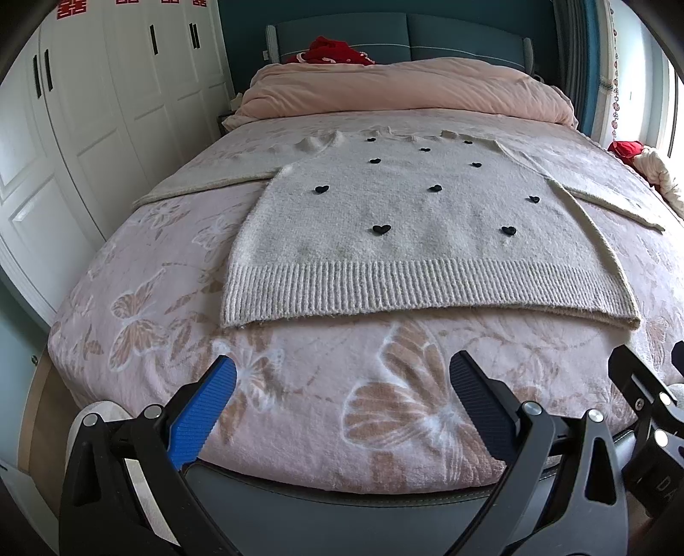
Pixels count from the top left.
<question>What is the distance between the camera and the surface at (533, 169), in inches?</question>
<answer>approx. 16.0 inches</answer>
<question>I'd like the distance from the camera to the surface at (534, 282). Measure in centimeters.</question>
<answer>approx. 21.1 centimeters</answer>
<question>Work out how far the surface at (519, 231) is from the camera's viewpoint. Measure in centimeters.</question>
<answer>approx. 27.0 centimeters</answer>
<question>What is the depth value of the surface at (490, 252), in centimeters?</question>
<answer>approx. 25.0 centimeters</answer>
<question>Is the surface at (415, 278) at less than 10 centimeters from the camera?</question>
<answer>nope</answer>
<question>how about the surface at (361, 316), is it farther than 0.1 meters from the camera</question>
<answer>yep</answer>
